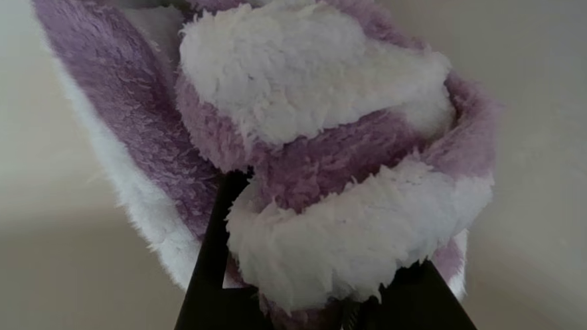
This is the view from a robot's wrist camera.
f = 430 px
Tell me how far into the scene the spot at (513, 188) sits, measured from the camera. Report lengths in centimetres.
Maybe 18.0 cm.
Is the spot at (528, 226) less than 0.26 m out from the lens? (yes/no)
yes
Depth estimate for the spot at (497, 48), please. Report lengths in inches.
Looks like 6.4 in.
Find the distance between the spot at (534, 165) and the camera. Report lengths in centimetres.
17.2 cm.
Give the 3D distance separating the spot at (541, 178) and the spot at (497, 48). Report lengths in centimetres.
They're about 5.4 cm apart.
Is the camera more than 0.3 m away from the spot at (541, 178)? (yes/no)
no
